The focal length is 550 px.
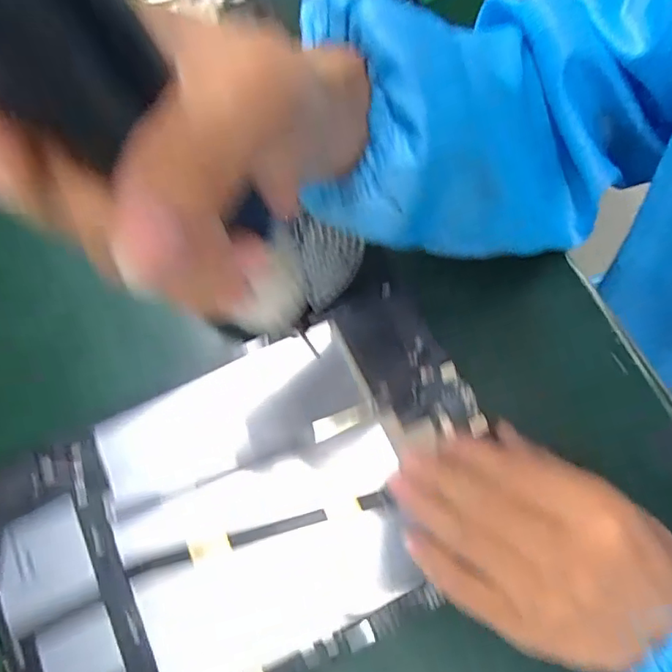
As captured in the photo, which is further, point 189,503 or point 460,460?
point 189,503

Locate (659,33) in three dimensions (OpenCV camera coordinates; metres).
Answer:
(0.145, -0.133, 0.242)

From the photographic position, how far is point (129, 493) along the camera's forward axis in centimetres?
26.2

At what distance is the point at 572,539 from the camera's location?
196 mm

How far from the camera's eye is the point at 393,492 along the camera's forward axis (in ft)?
0.820

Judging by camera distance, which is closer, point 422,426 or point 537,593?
point 537,593

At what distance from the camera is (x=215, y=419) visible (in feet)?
0.895

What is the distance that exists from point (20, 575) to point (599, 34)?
371 mm

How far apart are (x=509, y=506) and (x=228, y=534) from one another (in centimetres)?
12.9

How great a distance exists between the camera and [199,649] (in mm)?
233

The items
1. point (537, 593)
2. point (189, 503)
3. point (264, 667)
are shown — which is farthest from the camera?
point (189, 503)

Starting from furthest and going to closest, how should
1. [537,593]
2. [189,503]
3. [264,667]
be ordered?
[189,503], [264,667], [537,593]

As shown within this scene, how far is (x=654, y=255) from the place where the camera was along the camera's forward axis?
30.6cm

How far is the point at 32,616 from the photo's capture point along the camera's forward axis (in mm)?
244

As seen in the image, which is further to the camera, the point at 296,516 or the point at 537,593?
the point at 296,516

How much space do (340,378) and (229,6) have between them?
294 millimetres

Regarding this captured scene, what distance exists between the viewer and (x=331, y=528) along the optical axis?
251 mm

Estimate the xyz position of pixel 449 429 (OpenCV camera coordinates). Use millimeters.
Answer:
(56, 47, 258)

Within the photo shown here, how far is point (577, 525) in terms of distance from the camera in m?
0.198

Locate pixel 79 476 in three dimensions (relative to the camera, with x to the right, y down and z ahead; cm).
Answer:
(-12.1, 6.9, 26.8)

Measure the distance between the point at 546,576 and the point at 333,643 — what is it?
0.099m

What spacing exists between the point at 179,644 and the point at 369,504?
0.102 metres

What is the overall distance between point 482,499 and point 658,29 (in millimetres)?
222
